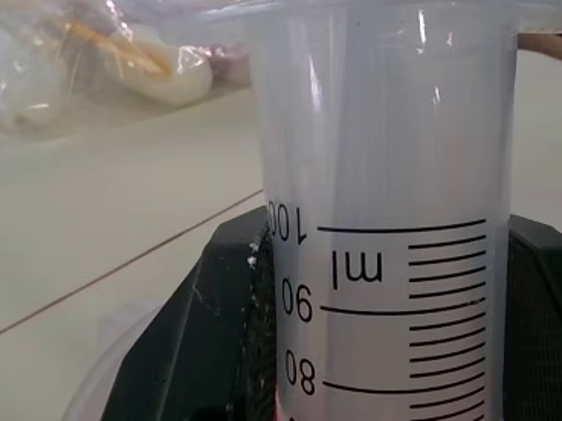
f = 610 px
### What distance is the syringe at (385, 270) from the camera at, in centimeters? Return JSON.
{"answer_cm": 7.4}

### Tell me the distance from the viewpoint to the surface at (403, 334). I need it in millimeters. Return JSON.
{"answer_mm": 76}

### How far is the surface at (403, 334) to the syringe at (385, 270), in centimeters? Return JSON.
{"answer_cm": 0.9}

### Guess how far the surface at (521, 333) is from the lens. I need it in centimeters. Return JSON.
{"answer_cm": 7.7}

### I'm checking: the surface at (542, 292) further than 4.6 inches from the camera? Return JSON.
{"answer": false}

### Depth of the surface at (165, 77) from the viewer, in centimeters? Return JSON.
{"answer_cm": 39.6}

